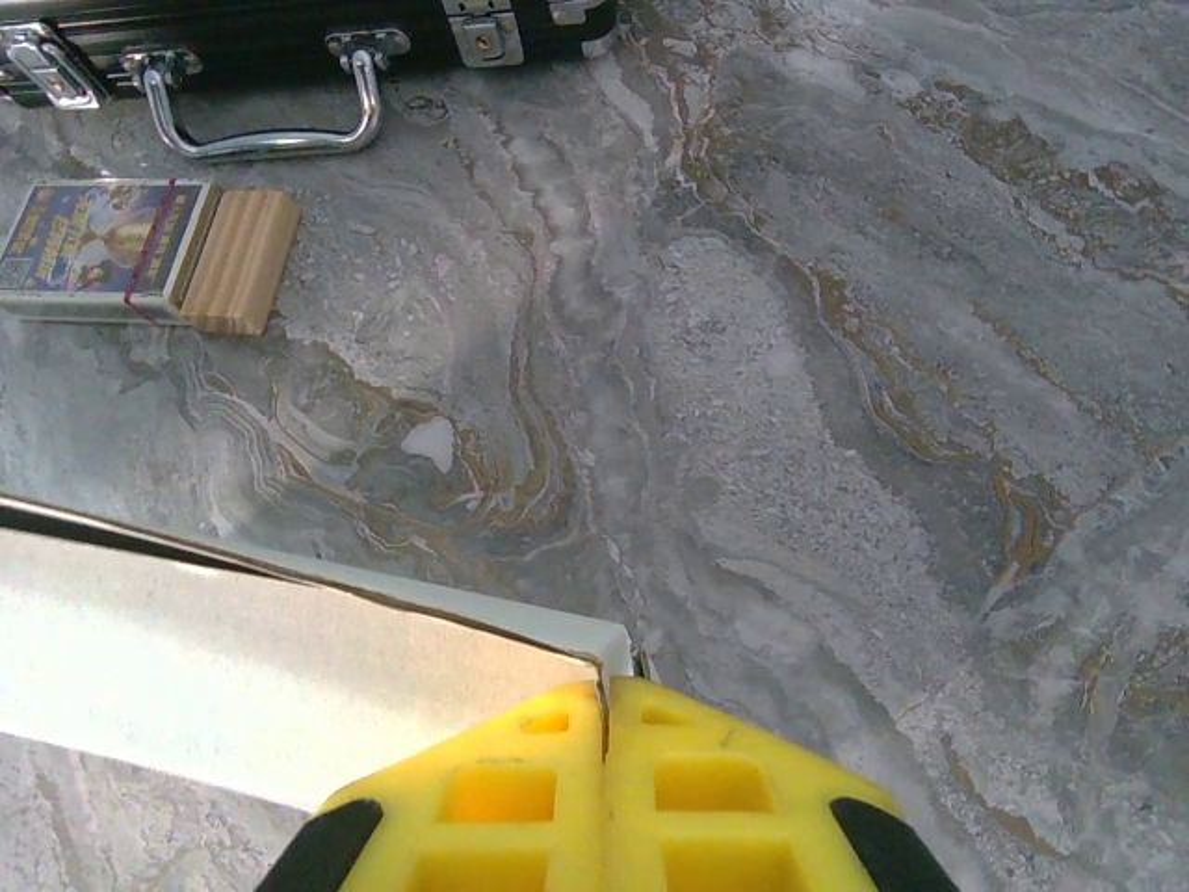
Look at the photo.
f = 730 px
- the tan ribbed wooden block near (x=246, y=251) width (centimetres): 3.2
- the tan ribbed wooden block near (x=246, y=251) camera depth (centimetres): 28.7
